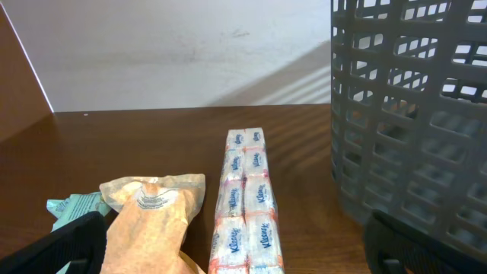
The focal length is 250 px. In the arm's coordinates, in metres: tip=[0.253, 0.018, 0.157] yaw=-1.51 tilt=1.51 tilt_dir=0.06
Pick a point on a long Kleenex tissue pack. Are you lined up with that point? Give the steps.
Long Kleenex tissue pack: at (247, 205)
Going straight down, the gripper lands: below the picture
Gap right in the picture ≈ -0.001 m
Gap up in the picture ≈ 0.112 m
Picture right, in the arm's axes = (cos(yaw), sin(yaw)) = (cos(-1.51), sin(-1.51)) = (0.061, -0.998)
Picture up, in the arm's axes = (-sin(yaw), cos(yaw)) = (0.998, 0.061)
Move = gap right × picture right + gap up × picture up = -0.001 × (0.061, -0.998) + 0.112 × (0.998, 0.061) = (0.112, 0.008) m
Goal = tip + move = (0.253, 0.018) + (0.112, 0.008) = (0.365, 0.026) m
Length of the move = √(0.112² + 0.008²) = 0.112 m
Lined up (within 0.02 m)? 0.112 ≥ 0.02, so no
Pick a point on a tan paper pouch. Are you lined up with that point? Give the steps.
Tan paper pouch: at (148, 224)
Going straight down, the gripper lands: below the picture
Gap right in the picture ≈ -0.118 m
Gap up in the picture ≈ 0.132 m
Picture right, in the arm's axes = (cos(yaw), sin(yaw)) = (cos(-1.51), sin(-1.51)) = (0.061, -0.998)
Picture up, in the arm's axes = (-sin(yaw), cos(yaw)) = (0.998, 0.061)
Move = gap right × picture right + gap up × picture up = -0.118 × (0.061, -0.998) + 0.132 × (0.998, 0.061) = (0.125, 0.126) m
Goal = tip + move = (0.253, 0.018) + (0.125, 0.126) = (0.378, 0.144) m
Length of the move = √(0.125² + 0.126²) = 0.177 m
Lined up (within 0.02 m)? 0.177 ≥ 0.02, so no
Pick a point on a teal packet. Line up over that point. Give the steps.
Teal packet: at (71, 209)
Going straight down, the gripper lands: below the picture
Gap right in the picture ≈ -0.212 m
Gap up in the picture ≈ 0.142 m
Picture right, in the arm's axes = (cos(yaw), sin(yaw)) = (cos(-1.51), sin(-1.51)) = (0.061, -0.998)
Picture up, in the arm's axes = (-sin(yaw), cos(yaw)) = (0.998, 0.061)
Move = gap right × picture right + gap up × picture up = -0.212 × (0.061, -0.998) + 0.142 × (0.998, 0.061) = (0.129, 0.220) m
Goal = tip + move = (0.253, 0.018) + (0.129, 0.220) = (0.382, 0.238) m
Length of the move = √(0.129² + 0.220²) = 0.255 m
Lined up to begin with (within 0.02 m)? 0.255 ≥ 0.02, so no
